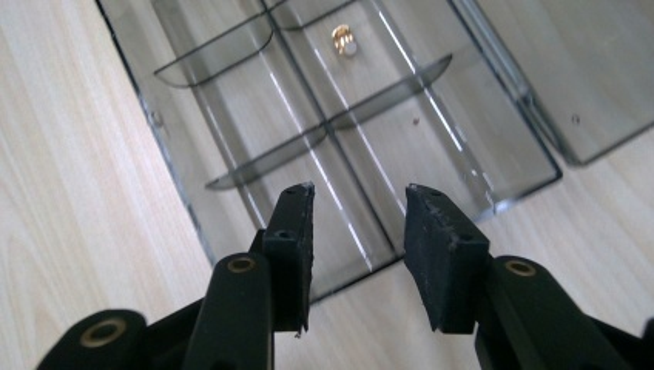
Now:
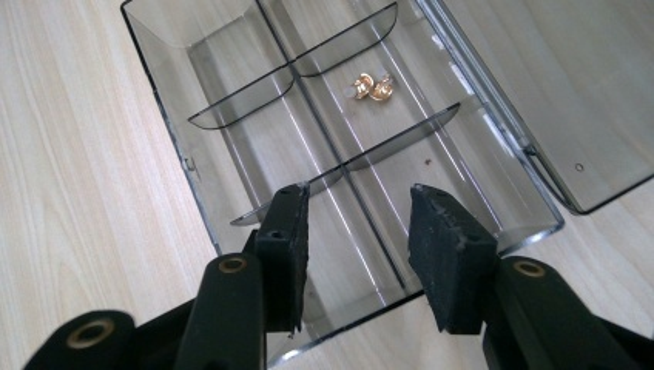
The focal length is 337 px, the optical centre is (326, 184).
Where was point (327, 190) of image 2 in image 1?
[310, 151]
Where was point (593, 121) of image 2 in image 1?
[583, 78]
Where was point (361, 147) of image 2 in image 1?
[346, 104]
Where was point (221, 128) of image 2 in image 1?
[192, 87]
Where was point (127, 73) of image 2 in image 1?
[81, 25]
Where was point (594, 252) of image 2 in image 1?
[582, 211]
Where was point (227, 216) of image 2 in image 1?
[200, 178]
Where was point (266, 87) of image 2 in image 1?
[241, 40]
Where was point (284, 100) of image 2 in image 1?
[262, 56]
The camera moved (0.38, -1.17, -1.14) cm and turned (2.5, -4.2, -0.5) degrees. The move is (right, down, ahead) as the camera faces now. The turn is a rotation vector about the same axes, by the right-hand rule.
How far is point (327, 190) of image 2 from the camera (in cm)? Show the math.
In image 1: (310, 151)
Lens distortion: small
Corrected for the turn = (310, 151) rotated by (-2.5, 4.2, 0.5) degrees = (335, 166)
Shift in y = 166 − 190 = -24 px
Pixels from centre = 166 − 184 = -18 px
Depth = (focal length × move down − pixels from centre × move ahead) ÷ shift = (337 × (-1.17) − (-18) × (-1.14)) ÷ (-24) = (-394.29 − 20.52) ÷ (-24) = -414.81 ÷ (-24) = 17.3 cm
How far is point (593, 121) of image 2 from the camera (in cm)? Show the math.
In image 1: (583, 78)
Lens distortion: small
Corrected for the turn = (583, 78) rotated by (-2.5, 4.2, 0.5) degrees = (622, 90)
Shift in y = 90 − 121 = -31 px
Pixels from centre = 90 − 184 = -94 px
Depth = (focal length × move down − pixels from centre × move ahead) ÷ shift = (337 × (-1.17) − (-94) × (-1.14)) ÷ (-31) = (-394.29 − 107.16) ÷ (-31) = -501.45 ÷ (-31) = 16.2 cm
